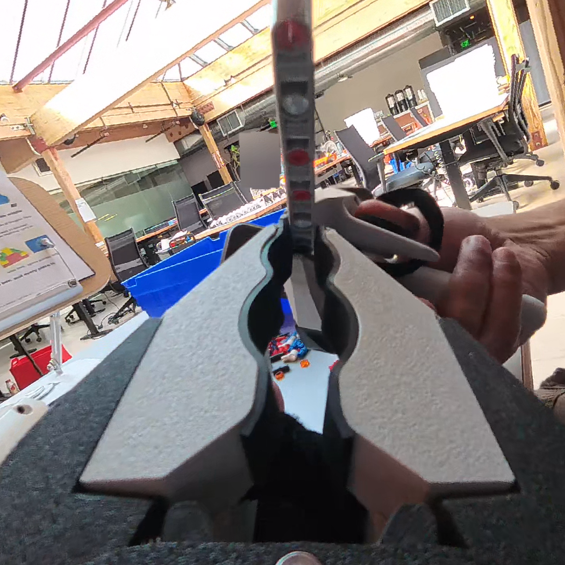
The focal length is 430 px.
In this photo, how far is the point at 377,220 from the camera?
0.701 feet

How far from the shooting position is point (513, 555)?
0.054 m

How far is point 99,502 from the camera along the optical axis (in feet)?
0.208

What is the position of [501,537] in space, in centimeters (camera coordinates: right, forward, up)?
(2.9, 5.6, -3.4)

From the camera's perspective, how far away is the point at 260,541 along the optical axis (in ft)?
0.553

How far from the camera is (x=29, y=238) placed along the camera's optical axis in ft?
2.093

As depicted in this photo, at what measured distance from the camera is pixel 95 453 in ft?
0.229

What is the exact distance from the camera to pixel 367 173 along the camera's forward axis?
11.038 feet

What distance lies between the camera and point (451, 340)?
0.089 m

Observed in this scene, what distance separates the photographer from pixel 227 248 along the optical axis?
11.89 inches
